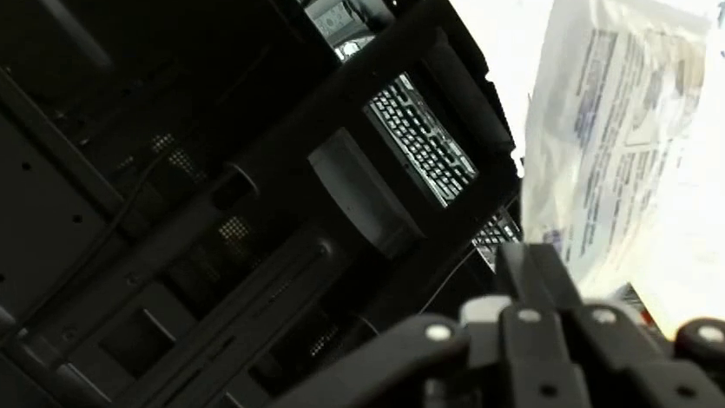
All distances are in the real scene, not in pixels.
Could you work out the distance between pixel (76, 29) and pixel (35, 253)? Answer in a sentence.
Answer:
In the real scene, pixel (76, 29) and pixel (35, 253) are separated by 10.7 in, point to point.
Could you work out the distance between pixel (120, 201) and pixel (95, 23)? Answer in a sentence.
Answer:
In the real scene, pixel (120, 201) and pixel (95, 23) are separated by 8.6 in, point to point.
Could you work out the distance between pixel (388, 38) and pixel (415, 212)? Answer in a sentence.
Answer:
In the real scene, pixel (388, 38) and pixel (415, 212) are separated by 10.1 in, point to point.
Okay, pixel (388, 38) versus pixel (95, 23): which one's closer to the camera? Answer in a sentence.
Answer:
Depth-wise, of pixel (388, 38) and pixel (95, 23), the nearer is pixel (95, 23).
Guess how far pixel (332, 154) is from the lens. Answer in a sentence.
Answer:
Pixel (332, 154) lies at roughly 35.9 in from the camera.
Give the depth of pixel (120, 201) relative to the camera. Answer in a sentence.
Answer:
The distance between the lens and pixel (120, 201) is 31.2 in.
